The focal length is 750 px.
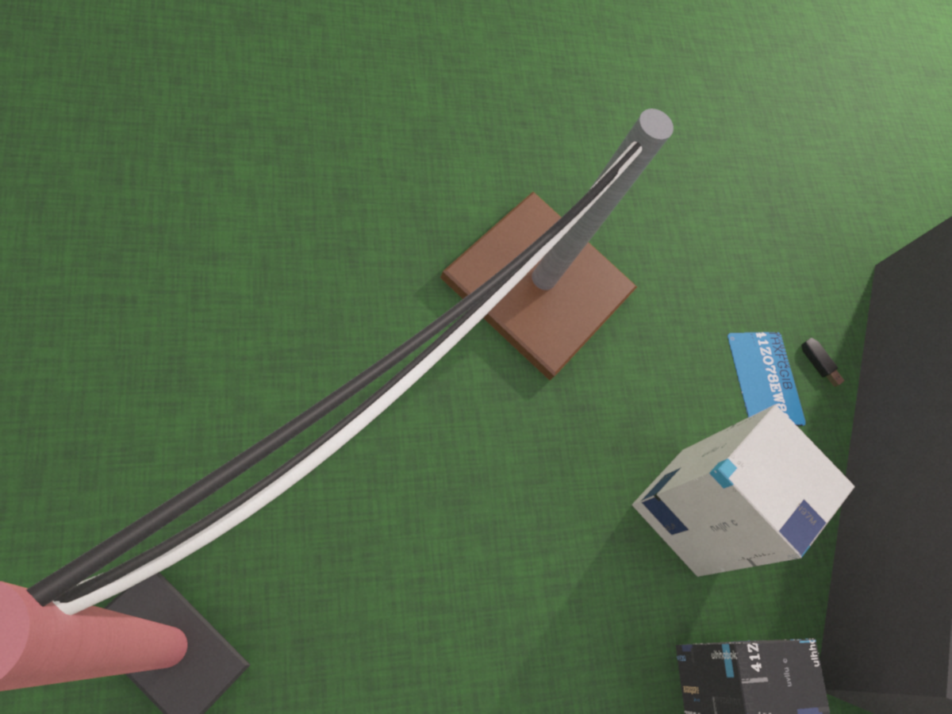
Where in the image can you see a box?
(745, 496)

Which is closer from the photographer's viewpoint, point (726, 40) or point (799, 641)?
point (799, 641)

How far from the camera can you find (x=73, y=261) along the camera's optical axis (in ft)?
1.756

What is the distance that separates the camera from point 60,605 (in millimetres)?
187

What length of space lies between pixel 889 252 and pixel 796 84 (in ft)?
0.673

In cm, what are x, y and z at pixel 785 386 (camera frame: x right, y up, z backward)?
(26.8, -2.6, -64.9)

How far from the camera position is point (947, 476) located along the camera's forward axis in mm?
524

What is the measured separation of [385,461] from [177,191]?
0.262m

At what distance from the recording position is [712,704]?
1.621 feet

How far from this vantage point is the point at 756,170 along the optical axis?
0.734 meters

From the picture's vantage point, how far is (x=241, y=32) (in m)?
0.641

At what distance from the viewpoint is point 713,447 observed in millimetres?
525

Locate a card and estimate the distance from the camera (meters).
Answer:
[765, 374], 0.648 meters

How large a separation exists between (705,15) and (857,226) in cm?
27.5

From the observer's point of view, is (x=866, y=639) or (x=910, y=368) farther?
(x=910, y=368)

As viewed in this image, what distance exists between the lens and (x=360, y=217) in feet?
1.987

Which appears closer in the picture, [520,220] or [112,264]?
[112,264]

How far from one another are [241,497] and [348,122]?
1.426ft

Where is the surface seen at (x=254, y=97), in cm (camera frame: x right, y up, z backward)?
(-18.4, 21.5, -62.2)
